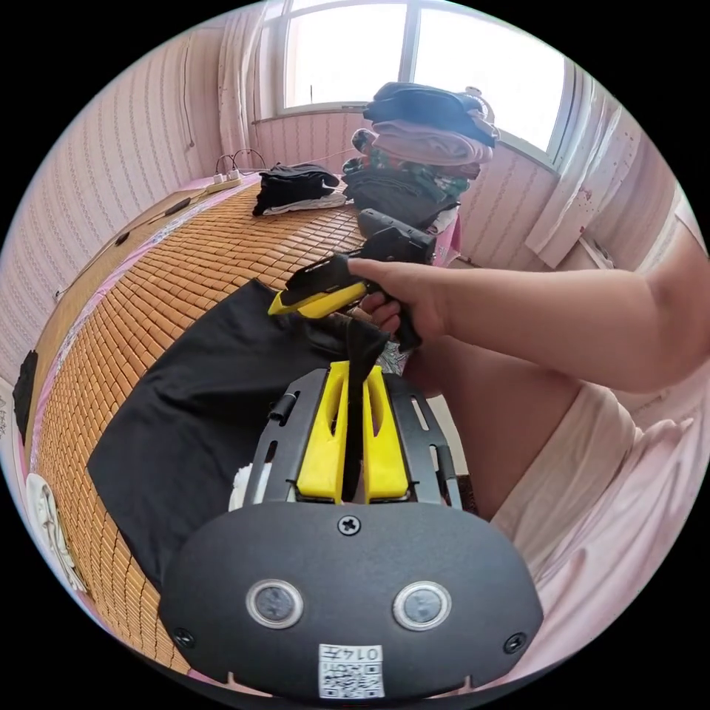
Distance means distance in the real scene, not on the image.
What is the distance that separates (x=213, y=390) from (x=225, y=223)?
0.641 meters

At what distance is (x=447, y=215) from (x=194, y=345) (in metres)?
0.826

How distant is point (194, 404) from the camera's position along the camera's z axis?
25.8 centimetres

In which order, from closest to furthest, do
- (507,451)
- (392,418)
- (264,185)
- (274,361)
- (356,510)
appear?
(356,510) → (392,418) → (507,451) → (274,361) → (264,185)

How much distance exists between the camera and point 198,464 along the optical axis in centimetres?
22.1

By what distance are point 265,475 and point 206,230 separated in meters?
0.849

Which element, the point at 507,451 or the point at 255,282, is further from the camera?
the point at 255,282

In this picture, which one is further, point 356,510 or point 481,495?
point 481,495

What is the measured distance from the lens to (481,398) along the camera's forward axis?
9.40 inches

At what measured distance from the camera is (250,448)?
24.1 cm

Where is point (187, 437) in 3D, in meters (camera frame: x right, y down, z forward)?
(-0.251, 0.111, 0.236)

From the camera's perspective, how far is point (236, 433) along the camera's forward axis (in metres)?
0.248

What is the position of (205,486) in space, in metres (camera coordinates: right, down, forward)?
(-0.206, 0.169, 0.209)

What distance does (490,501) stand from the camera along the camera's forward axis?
19.3 centimetres

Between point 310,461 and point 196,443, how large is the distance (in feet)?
0.933

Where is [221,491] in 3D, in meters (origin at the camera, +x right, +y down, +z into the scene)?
(-0.179, 0.171, 0.210)

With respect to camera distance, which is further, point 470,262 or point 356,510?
point 470,262

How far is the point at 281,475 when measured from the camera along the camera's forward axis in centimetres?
6.1

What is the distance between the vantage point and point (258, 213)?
55.6 cm

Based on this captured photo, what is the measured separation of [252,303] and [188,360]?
6.08 inches

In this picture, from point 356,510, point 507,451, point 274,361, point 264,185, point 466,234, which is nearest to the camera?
point 356,510

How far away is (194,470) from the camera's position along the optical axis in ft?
0.707

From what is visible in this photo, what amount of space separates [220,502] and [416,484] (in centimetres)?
28.6
